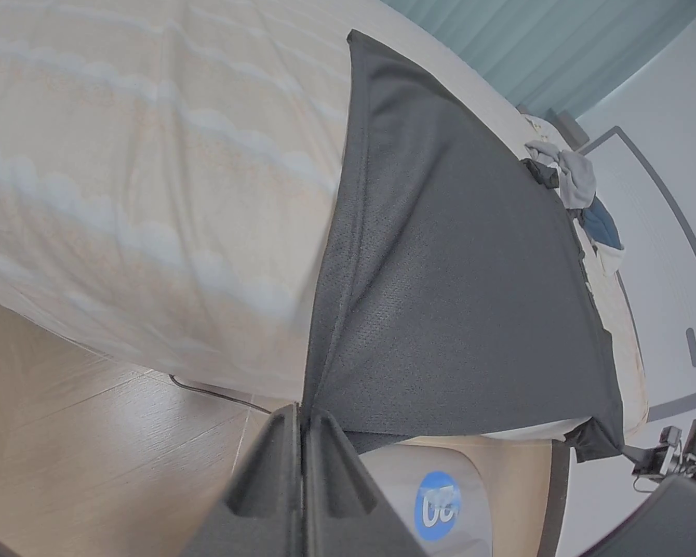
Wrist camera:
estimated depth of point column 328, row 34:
0.27 m
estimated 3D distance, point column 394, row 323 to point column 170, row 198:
0.12 m
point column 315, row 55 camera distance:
0.21 m
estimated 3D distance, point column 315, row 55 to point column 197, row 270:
0.25 m
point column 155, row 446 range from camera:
0.33 m
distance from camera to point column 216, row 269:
0.10 m
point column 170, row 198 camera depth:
0.09 m
